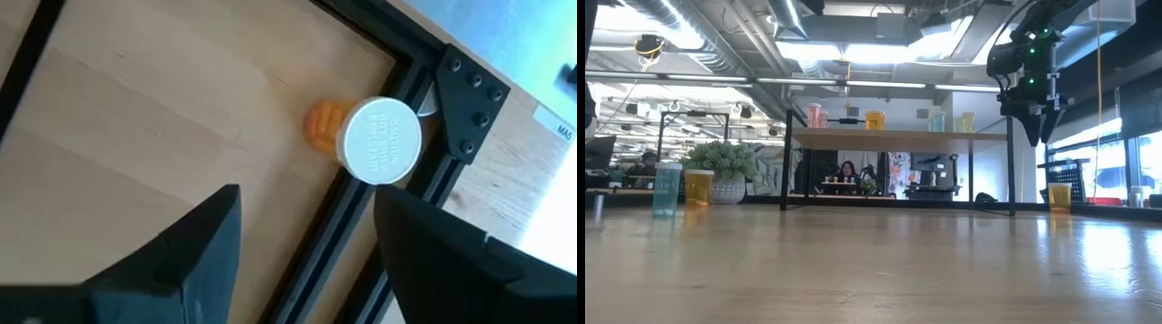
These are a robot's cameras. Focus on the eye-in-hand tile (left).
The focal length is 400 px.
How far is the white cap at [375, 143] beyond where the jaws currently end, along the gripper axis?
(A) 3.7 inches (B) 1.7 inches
A
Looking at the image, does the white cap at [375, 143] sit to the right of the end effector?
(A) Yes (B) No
A
